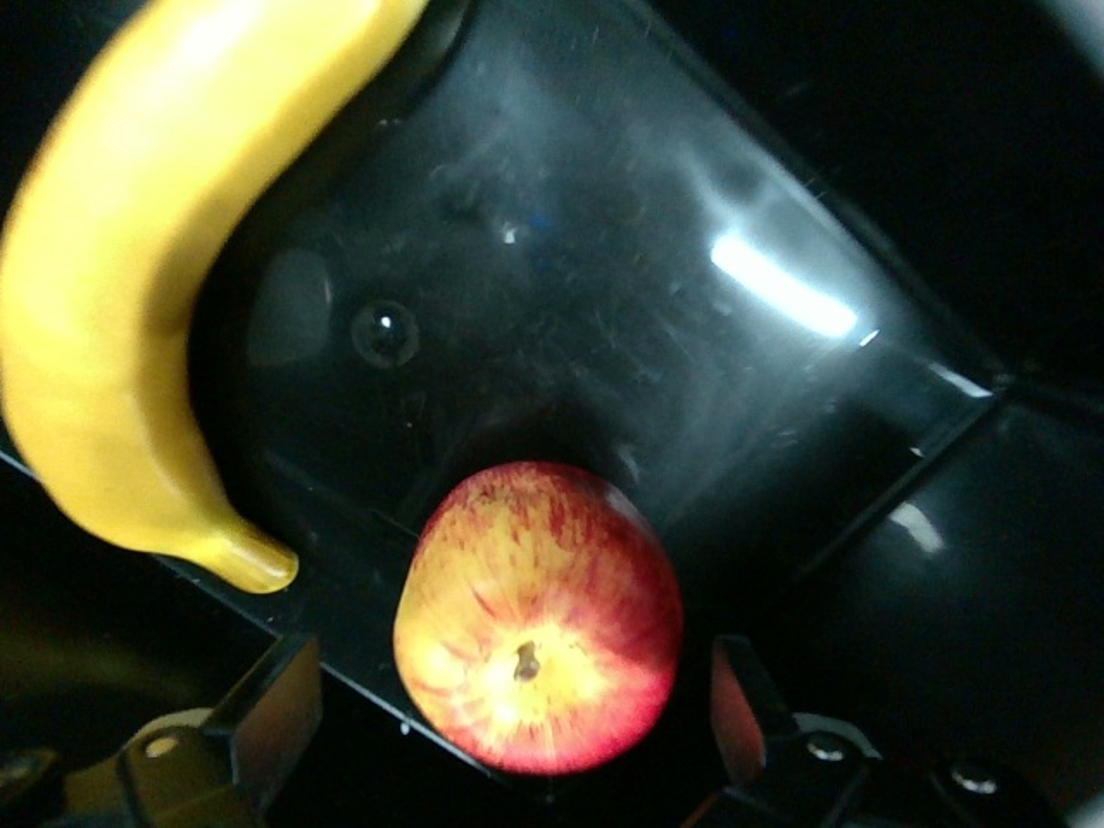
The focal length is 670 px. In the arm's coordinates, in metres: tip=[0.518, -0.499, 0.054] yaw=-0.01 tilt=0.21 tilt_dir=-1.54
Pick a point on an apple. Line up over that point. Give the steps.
Apple: pixel (539, 613)
Spot straight below the gripper: (515, 674)
Gap right in the image ≈ 0.007 m
Gap up in the image ≈ 0.028 m
Image right, in the arm's axes = (cos(yaw), sin(yaw)) = (cos(-0.01), sin(-0.01)) = (1.000, -0.010)
Image up, in the arm's axes = (-sin(yaw), cos(yaw)) = (0.010, 1.000)
Move = gap right · image right + gap up · image up = 0.007 · (1.000, -0.010) + 0.028 · (0.010, 1.000) = (0.007, 0.028) m
New position = tip + move = (0.518, -0.499) + (0.007, 0.028) = (0.525, -0.471) m
Distance to move = √(0.007² + 0.028²) = 0.029 m
Lined up before moving (within 0.02 m)? 0.029 ≥ 0.02, so no
